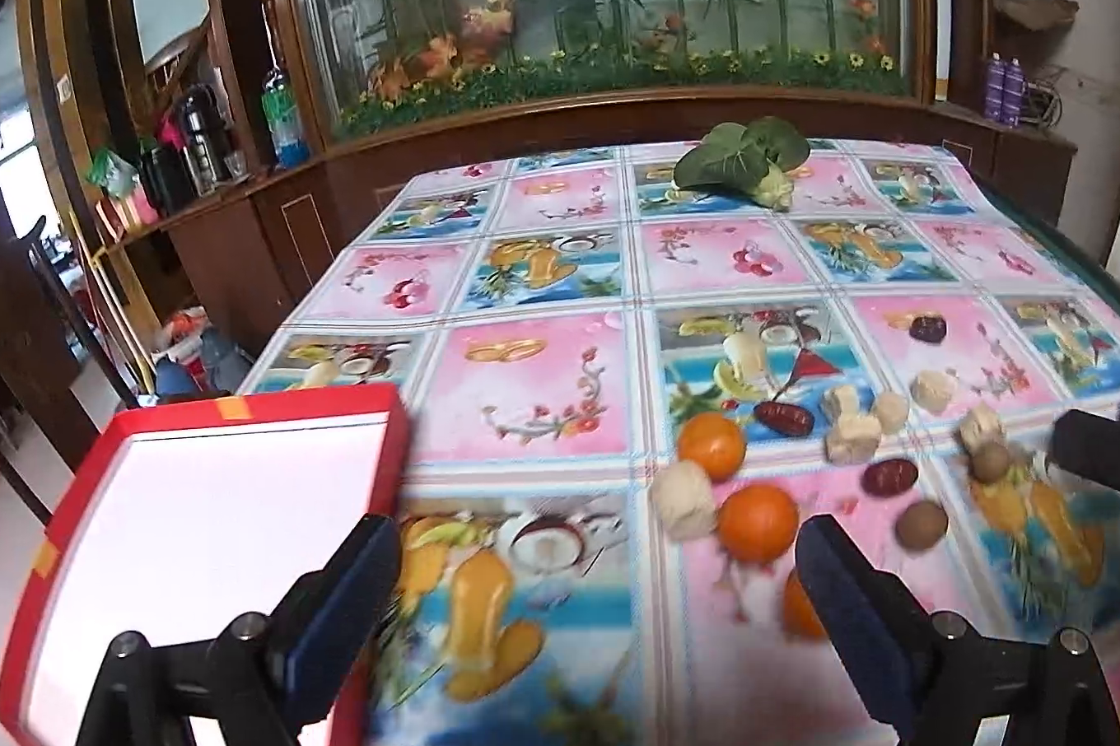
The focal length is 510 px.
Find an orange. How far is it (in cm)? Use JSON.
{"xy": [711, 440], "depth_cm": 22.2}
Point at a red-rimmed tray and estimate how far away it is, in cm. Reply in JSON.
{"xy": [193, 510], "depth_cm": 22.1}
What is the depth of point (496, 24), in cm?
107.6
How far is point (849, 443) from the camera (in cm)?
21.6
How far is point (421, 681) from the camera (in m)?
0.17
